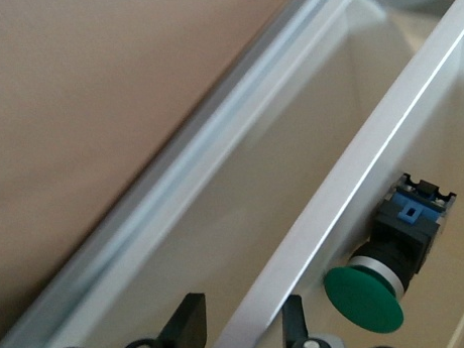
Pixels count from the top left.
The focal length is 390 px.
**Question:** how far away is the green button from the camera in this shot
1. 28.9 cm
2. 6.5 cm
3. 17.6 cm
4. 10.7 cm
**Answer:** 3. 17.6 cm

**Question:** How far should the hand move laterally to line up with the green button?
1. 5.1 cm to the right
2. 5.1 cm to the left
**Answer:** 1. 5.1 cm to the right

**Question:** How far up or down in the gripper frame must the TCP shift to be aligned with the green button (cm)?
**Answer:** 0.5 cm up

